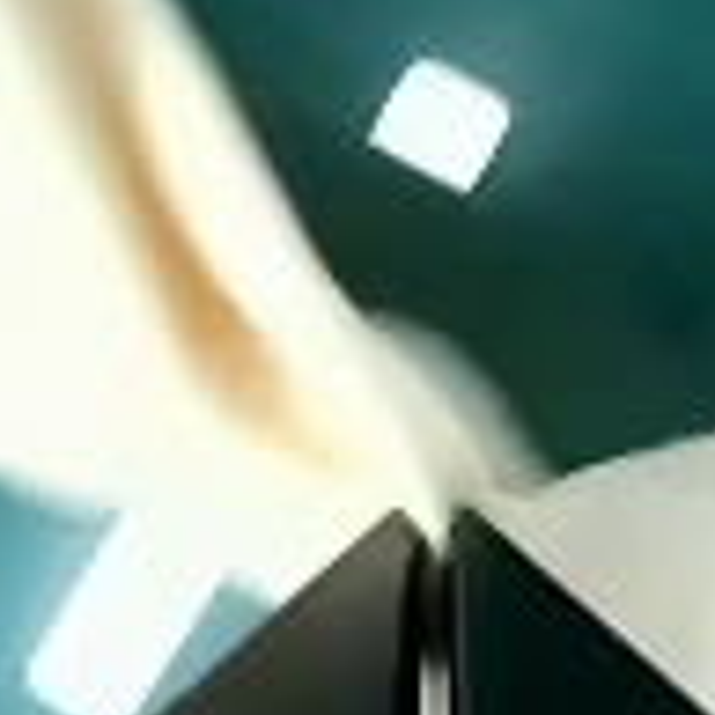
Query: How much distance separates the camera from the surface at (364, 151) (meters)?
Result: I'd estimate 0.514 meters.
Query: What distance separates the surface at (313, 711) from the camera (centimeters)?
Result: About 12.1 centimeters from the camera.
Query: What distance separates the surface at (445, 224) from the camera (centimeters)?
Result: The depth is 50.5 centimeters.
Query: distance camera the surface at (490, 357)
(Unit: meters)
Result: That's 0.500 meters.
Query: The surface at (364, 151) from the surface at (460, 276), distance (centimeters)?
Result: Around 4.9 centimeters.
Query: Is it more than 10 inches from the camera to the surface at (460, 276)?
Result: Yes.
